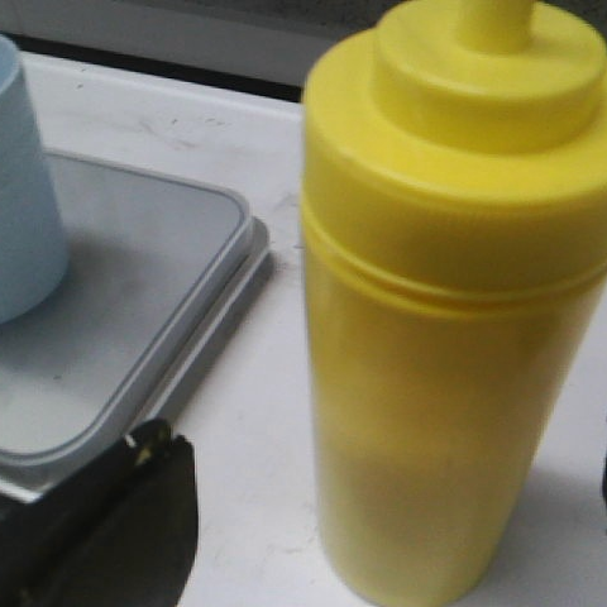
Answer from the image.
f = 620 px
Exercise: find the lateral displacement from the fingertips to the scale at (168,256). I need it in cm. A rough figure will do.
9 centimeters left
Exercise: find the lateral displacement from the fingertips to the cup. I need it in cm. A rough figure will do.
13 centimeters left
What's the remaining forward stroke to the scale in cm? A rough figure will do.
15 centimeters
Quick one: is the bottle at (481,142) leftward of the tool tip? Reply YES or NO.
NO
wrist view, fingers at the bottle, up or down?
Up
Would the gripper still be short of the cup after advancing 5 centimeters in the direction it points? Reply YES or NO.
YES
